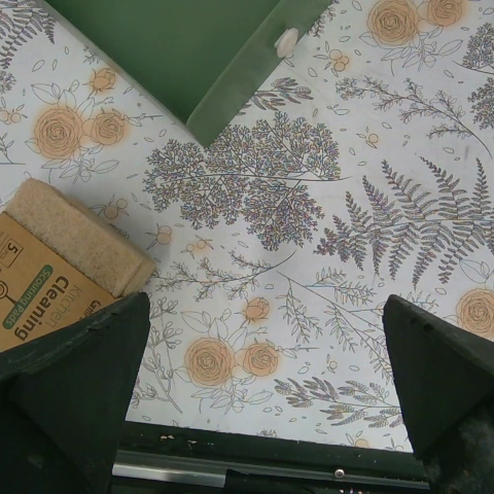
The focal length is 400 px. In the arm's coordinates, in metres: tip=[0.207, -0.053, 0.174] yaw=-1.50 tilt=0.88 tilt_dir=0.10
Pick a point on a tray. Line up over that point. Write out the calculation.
Tray: at (196, 51)
Where the gripper would land: (273, 279)
Error right in the picture ~ -0.064 m
Error up in the picture ~ 0.179 m
Picture right, in the arm's axes = (cos(yaw), sin(yaw)) = (cos(-1.50), sin(-1.50)) = (0.071, -0.997)
Picture up, in the arm's axes = (-sin(yaw), cos(yaw)) = (0.997, 0.071)
Move = error right * picture right + error up * picture up = -0.064 * (0.071, -0.997) + 0.179 * (0.997, 0.071) = (0.174, 0.077) m
Target = tip + move = (0.207, -0.053) + (0.174, 0.077) = (0.381, 0.024) m
Distance to move = sqrt(0.174**2 + 0.077**2) = 0.190 m
Already lined up (within 0.02 m)? 0.190 >= 0.02, so no
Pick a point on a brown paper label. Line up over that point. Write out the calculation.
Brown paper label: at (27, 294)
Where the gripper would land: (273, 279)
Error right in the picture ~ -0.163 m
Error up in the picture ~ -0.009 m
Picture right, in the arm's axes = (cos(yaw), sin(yaw)) = (cos(-1.50), sin(-1.50)) = (0.071, -0.997)
Picture up, in the arm's axes = (-sin(yaw), cos(yaw)) = (0.997, 0.071)
Move = error right * picture right + error up * picture up = -0.163 * (0.071, -0.997) + (-0.009) * (0.997, 0.071) = (-0.021, 0.162) m
Target = tip + move = (0.207, -0.053) + (-0.021, 0.162) = (0.186, 0.109) m
Distance to move = sqrt((-0.021)**2 + 0.162**2) = 0.163 m
Already lined up (within 0.02 m)? 0.163 >= 0.02, so no
